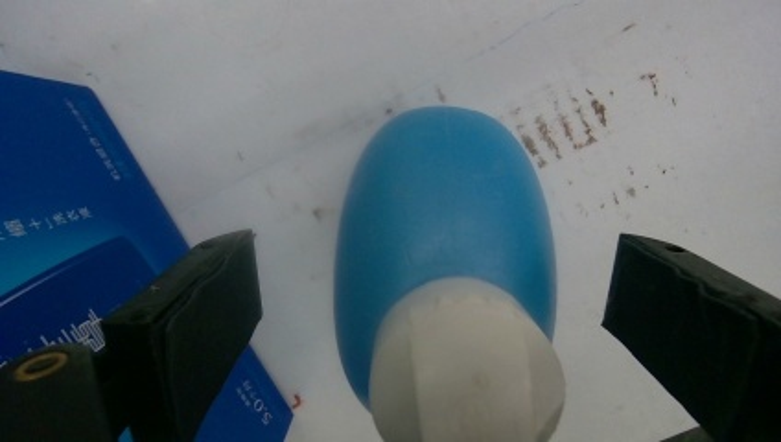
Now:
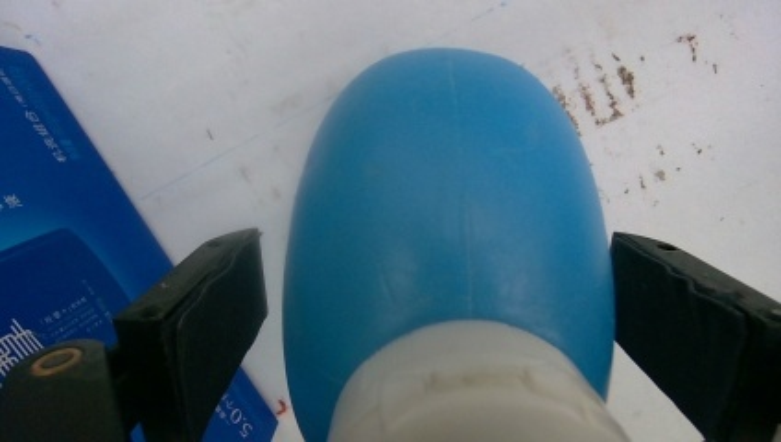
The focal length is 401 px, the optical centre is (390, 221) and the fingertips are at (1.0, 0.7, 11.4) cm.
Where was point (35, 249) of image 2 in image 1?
[101, 253]
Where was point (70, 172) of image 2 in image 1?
[123, 189]
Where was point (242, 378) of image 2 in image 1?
[260, 373]
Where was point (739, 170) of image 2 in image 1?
[699, 188]
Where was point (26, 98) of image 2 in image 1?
[90, 127]
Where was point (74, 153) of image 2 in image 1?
[126, 173]
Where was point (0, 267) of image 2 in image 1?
[78, 267]
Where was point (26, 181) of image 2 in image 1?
[91, 196]
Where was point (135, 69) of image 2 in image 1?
[178, 100]
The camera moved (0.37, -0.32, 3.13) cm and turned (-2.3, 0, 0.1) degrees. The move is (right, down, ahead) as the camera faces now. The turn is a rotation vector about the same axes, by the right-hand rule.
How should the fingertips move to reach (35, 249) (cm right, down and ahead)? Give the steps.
In image 1: (101, 253)
Lens distortion: small
With the camera's turn undone = (101, 253) rotated by (2.3, 0, -0.1) degrees = (102, 237)
Shift in x = 102 - 35 = 67 px
Pixels from centre = 102 - 390 = -288 px
Depth = (focal length * move right - pixels from centre * move ahead) / shift = (401 * 0.37 - (-288) * 3.13) / 67 = (148.37 - (-901.44)) / 67 = 1049.81 / 67 = 15.7 cm
Right of the camera ≈ -14.1 cm
Down from the camera ≈ 1.1 cm
Offset = (right, down, depth) - fingertips = (-14.1, 1.1, 15.7) - (1.0, 0.7, 11.4) = (-15.1, 0.4, 4.3) cm
Between the fingers? no
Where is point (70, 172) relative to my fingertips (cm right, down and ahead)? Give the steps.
In image 1: (123, 189)
Lens distortion: small
With the camera's turn undone = (123, 189) rotated by (2.3, 0, -0.1) degrees = (122, 173)
Shift in x = 122 - 70 = 52 px
Pixels from centre = 122 - 390 = -268 px
Depth = (focal length * move right - pixels from centre * move ahead) / shift = (401 * 0.37 - (-268) * 3.13) / 52 = (148.37 - (-838.84)) / 52 = 987.21 / 52 = 19.0 cm
Right of the camera ≈ -15.3 cm
Down from the camera ≈ -2.4 cm
Offset = (right, down, depth) - fingertips = (-15.3, -2.4, 19.0) - (1.0, 0.7, 11.4) = (-16.3, -3.1, 7.6) cm
Between the fingers? no
